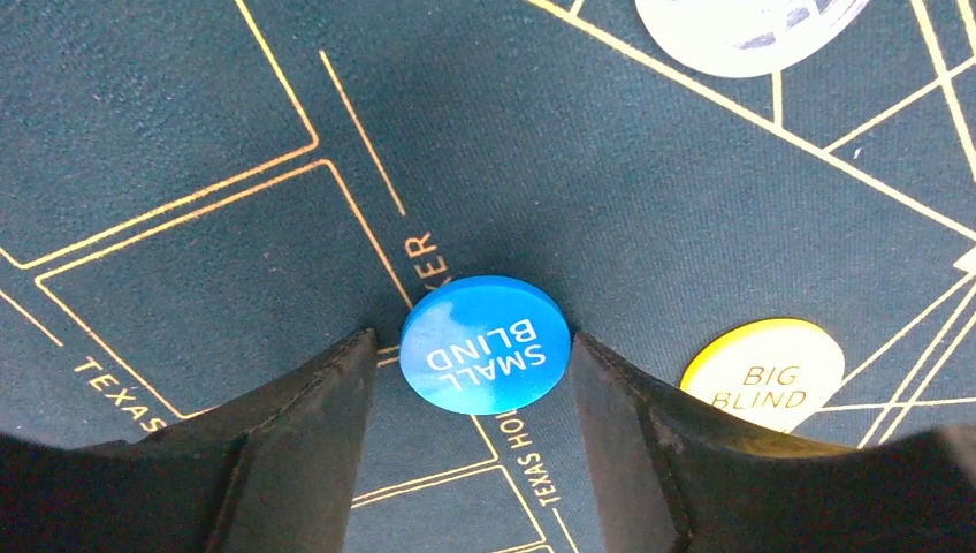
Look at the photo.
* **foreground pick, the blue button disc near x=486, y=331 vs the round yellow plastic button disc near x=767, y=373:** the blue button disc
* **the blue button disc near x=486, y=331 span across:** 4.8 cm
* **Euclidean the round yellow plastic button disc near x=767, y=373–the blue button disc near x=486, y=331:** 9.3 cm
